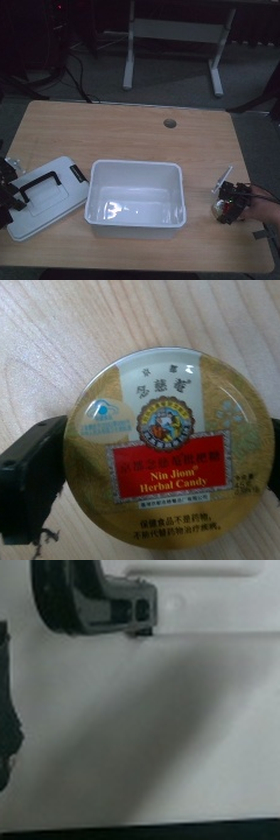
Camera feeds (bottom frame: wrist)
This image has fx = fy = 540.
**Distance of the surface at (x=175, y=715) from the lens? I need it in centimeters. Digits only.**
13.2

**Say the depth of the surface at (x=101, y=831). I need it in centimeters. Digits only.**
13.3

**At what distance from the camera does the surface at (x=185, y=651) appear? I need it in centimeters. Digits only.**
12.9

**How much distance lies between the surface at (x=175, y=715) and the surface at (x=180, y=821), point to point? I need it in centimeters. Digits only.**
2.7

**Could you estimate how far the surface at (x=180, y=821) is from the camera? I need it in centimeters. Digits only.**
13.6

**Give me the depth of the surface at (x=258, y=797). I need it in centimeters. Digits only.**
13.8

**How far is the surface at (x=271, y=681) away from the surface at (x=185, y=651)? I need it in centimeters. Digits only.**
2.3

